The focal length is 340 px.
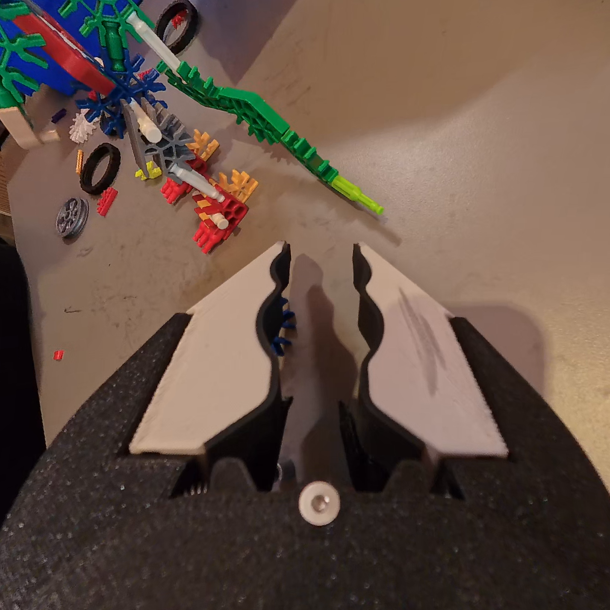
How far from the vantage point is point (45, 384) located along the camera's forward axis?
0.270 m

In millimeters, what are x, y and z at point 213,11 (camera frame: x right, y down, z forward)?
(-70, -227, 254)

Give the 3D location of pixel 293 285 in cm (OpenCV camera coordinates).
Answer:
(-0.5, -1.0, 17.0)

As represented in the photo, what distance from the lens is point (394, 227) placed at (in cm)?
14.7

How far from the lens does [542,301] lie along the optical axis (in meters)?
0.114

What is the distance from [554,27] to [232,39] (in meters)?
0.203

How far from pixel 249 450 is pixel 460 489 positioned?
4.0cm

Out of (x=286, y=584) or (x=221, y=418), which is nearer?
(x=286, y=584)

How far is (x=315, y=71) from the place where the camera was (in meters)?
0.188

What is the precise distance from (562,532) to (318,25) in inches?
9.77

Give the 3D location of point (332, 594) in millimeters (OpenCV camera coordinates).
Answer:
(4, 36, 45)

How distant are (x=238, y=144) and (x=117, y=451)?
0.634ft

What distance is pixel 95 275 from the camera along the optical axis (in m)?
0.266

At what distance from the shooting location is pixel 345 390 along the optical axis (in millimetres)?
146

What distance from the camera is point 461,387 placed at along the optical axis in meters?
0.074

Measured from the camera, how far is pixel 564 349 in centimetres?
10.9

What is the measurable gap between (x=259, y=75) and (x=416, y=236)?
15.8 centimetres

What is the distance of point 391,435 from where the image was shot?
7.0cm

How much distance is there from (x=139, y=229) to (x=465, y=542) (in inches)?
10.17
